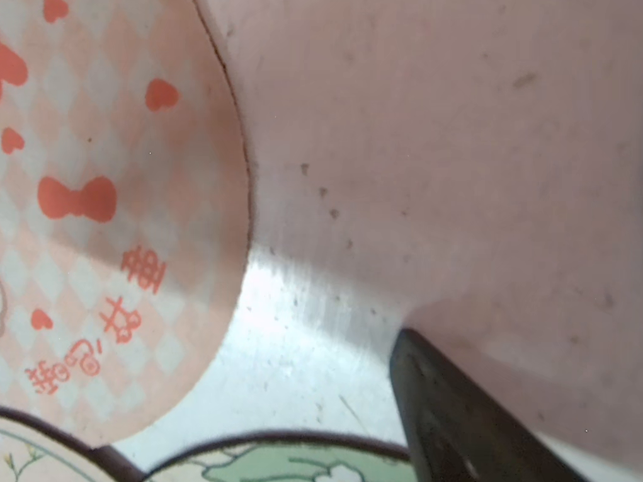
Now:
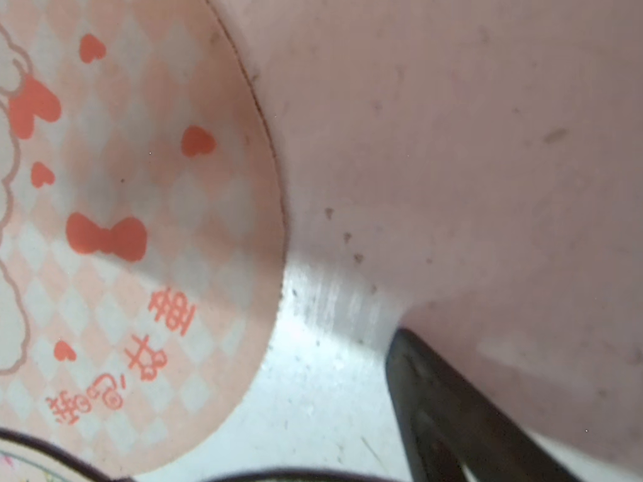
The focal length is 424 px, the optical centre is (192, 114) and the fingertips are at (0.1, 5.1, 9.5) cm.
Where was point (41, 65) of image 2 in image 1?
[6, 28]
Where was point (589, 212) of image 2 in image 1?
[559, 156]
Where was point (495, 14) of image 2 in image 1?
out of view
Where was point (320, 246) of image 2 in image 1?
[295, 200]
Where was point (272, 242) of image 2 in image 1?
[238, 192]
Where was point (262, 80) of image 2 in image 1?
[237, 35]
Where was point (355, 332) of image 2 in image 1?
[332, 288]
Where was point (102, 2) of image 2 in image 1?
out of view
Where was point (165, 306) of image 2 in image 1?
[136, 265]
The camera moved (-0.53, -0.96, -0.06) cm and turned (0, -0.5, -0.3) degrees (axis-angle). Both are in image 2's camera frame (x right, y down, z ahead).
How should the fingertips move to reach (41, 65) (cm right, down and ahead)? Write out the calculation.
Same point in image 1: (6, 28)
Lens distortion: small, but non-square pixels can throw off triangulation
Depth by eye ≈ 11.8 cm
Right of the camera = (x − centre x) × depth / focal length = (41 − 192) × 11.8 / 424 = -4.2 cm
Down from the camera = (y − centre y) × depth / focal length = (65 − 114) × 11.8 / 424 = -1.4 cm
Offset = (right, down, depth) − fingertips = (-4.2, -1.4, 11.8) − (0.1, 5.1, 9.5) = (-4.3, -6.5, 2.3) cm
Between the fingers? no
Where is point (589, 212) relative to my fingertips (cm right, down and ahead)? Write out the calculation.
Same point in image 1: (559, 156)
Lens distortion: small
Without the rotation = (559, 156) rotated by (0, 0.5, 0.3) degrees = (565, 158)
Parallax in y = 158 − 212 = -54 px
Pixels from centre = 158 − 114 = 44 px
Depth = (focal length × move down − pixels from centre × move ahead) / parallax = (424 × (-0.96) − 44 × (-0.06)) / (-54) = (-407.04 − (-2.64)) / (-54) = -404.4 / (-54) = 7.5 cm
Right of the camera = (x − centre x) × depth / focal length = (589 − 192) × 7.5 / 424 = 7.0 cm
Down from the camera = (y − centre y) × depth / focal length = (212 − 114) × 7.5 / 424 = 1.7 cm
Offset = (right, down, depth) − fingertips = (7.0, 1.7, 7.5) − (0.1, 5.1, 9.5) = (6.9, -3.4, -2.0) cm
Between the fingers? no
